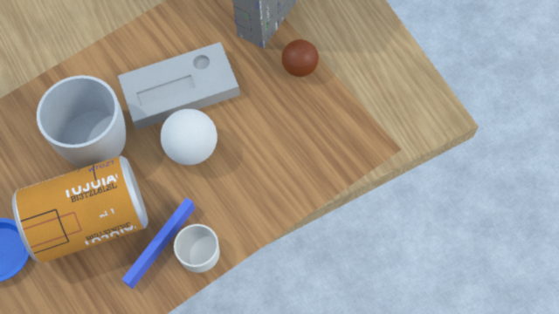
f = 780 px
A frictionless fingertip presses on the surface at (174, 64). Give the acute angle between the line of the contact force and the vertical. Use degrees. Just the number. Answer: 0
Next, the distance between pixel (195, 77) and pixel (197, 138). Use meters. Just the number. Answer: 0.094
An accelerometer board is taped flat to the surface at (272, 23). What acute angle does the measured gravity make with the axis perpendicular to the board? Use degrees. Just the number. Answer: 90
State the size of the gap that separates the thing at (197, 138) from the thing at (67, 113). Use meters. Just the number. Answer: 0.039
